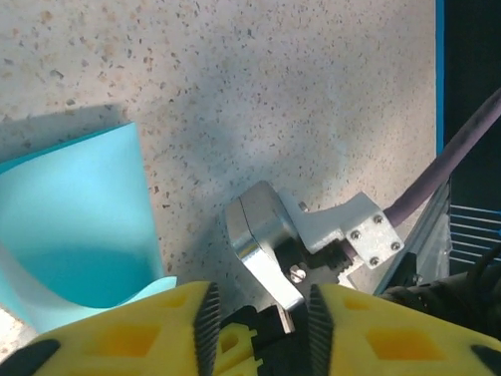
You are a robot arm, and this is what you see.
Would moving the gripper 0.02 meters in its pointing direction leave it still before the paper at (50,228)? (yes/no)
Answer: yes
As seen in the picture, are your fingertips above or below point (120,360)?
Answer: above
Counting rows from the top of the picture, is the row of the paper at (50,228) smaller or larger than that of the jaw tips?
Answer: smaller
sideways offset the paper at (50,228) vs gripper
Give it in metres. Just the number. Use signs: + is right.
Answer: -0.077
